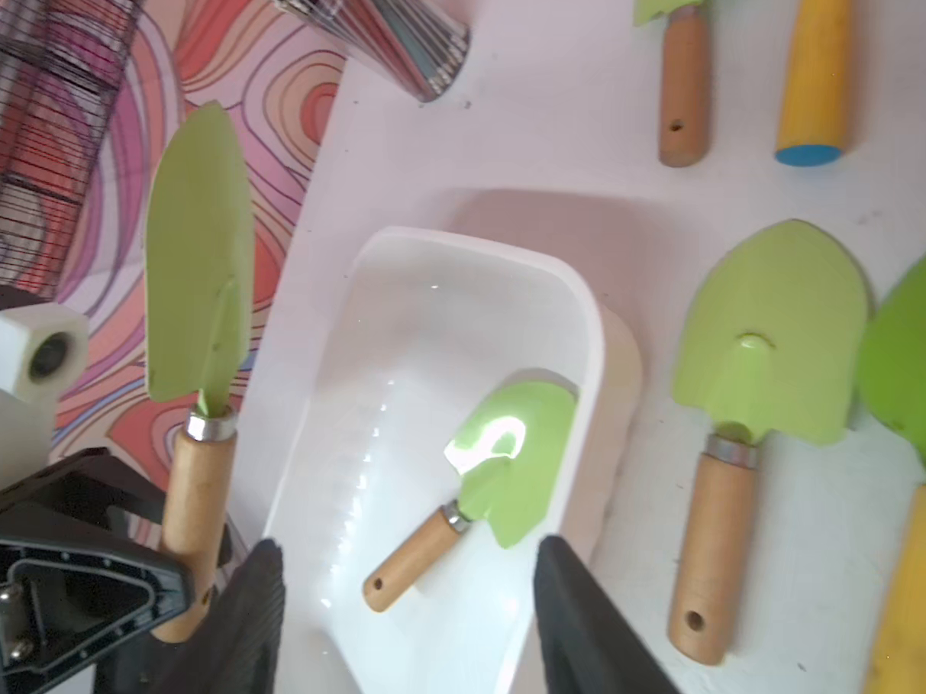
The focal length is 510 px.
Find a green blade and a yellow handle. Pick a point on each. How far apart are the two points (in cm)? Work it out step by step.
Green blade: pixel (198, 215), depth ≈ 18.5 cm
Yellow handle: pixel (916, 689), depth ≈ 16.4 cm
Offset across the image ≈ 27.8 cm
Depth offset = 18.5 − 16.4 = 2.1 cm
Total distance = √(offset across the image² + depth offset²) = √(27.8² + 2.1²) = 27.9 cm
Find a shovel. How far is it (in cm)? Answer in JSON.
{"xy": [779, 311], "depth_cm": 23.6}
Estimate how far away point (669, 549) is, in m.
0.25
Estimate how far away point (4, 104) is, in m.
0.57
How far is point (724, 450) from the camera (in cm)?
22.8
